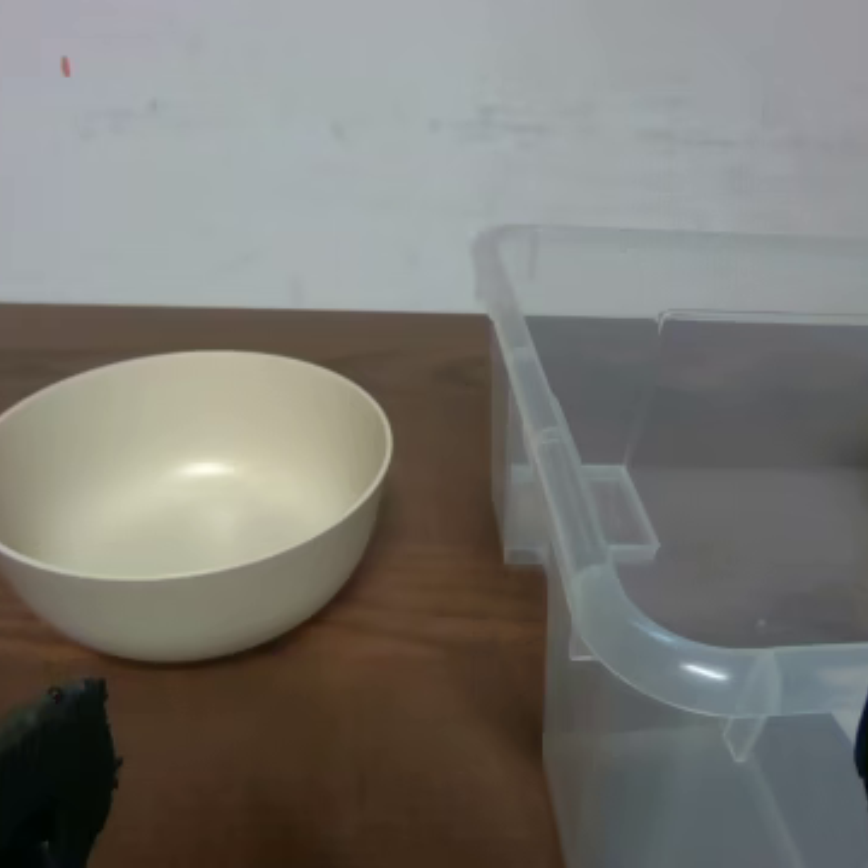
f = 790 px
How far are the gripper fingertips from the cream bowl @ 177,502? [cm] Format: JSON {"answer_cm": 30.6}
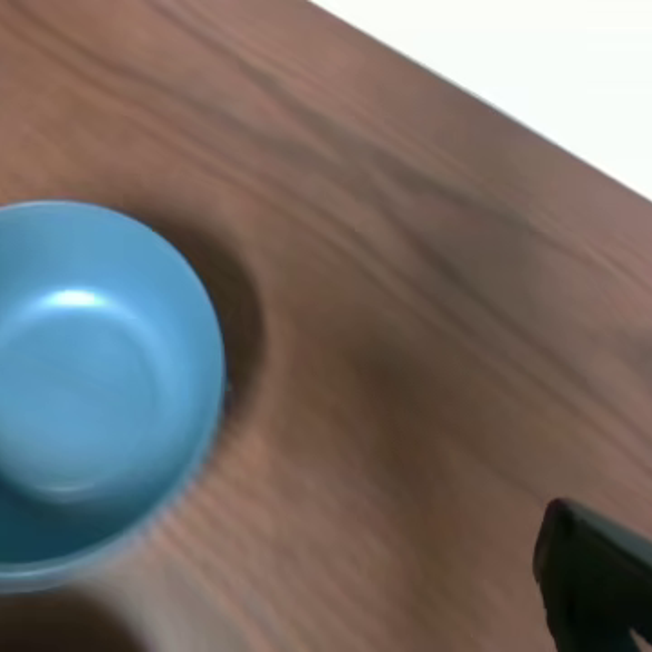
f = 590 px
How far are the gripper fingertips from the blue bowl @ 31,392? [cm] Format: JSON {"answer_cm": 24.4}
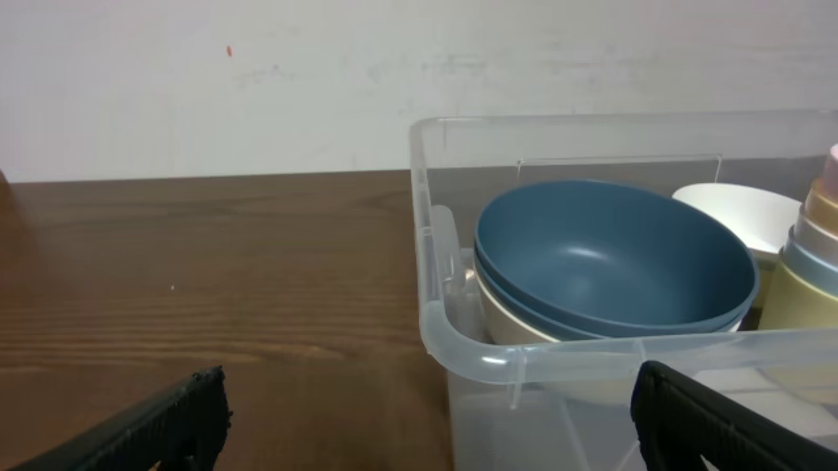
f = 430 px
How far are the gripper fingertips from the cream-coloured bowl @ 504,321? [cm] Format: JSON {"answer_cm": 16.7}
